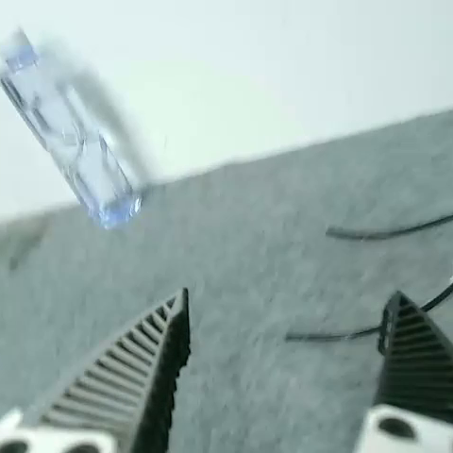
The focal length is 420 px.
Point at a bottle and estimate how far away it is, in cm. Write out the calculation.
Location: (80, 143)
Edges: (42, 146), (93, 111)
Apparent size = √((93 - 42)² + (146 - 111)²) = 62 px
True size ≈ 7.2 cm
Depth = focal length × true size / apparent size = 420 × 7.2 / 62 = 48.8 cm
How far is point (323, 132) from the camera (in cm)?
51.9
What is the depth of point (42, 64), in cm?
42.8
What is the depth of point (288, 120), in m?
0.512
